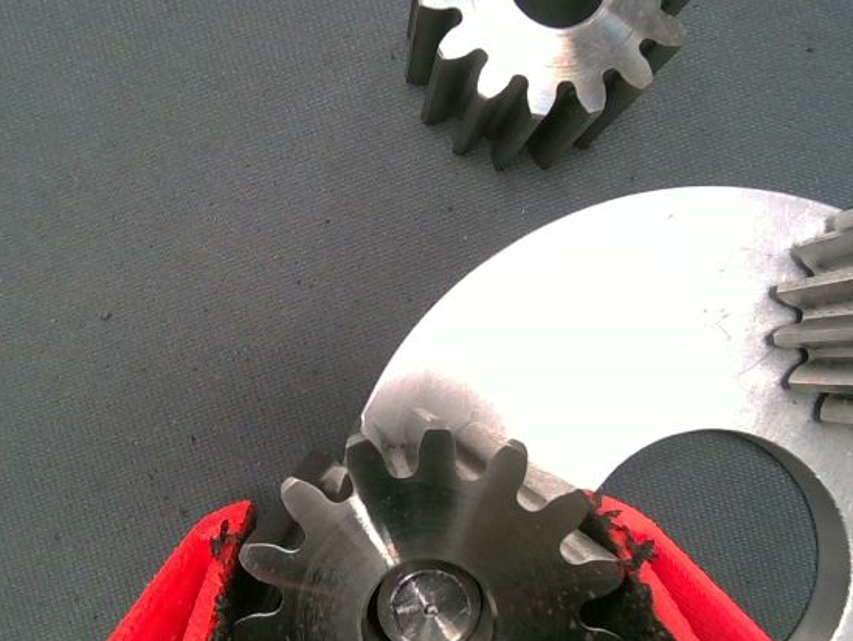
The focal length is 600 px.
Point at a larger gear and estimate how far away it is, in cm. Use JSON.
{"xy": [427, 624], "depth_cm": 7.6}
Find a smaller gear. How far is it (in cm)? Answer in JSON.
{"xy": [824, 295], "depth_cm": 9.8}
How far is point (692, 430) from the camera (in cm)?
11.3
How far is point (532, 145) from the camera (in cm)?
11.2
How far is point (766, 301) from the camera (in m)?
0.108
